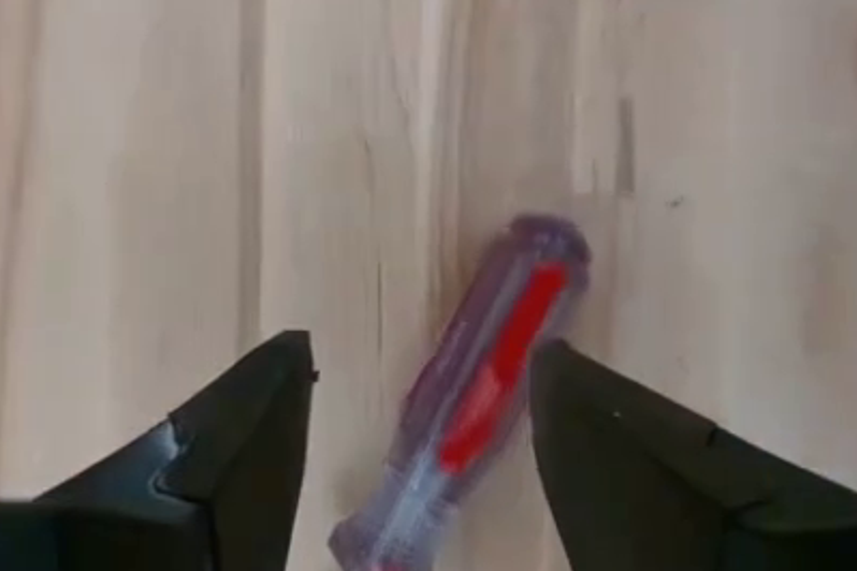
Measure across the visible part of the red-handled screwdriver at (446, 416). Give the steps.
True size ≈ 2.9 cm
Edge pixels: (407, 399), (504, 443)
Apparent size = sqrt((504 - 407)^2 + (443 - 399)^2) = 107 px
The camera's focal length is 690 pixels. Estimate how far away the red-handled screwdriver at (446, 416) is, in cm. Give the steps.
Distance from the camera = focal length * true size / apparent size = 690 * 2.9 / 107 = 18.7 cm
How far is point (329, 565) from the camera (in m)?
0.202
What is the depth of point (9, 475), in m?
0.207
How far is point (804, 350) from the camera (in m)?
0.196
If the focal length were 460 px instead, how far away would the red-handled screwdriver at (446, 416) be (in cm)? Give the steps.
Distance from the camera = focal length * true size / apparent size = 460 * 2.9 / 107 = 12.5 cm
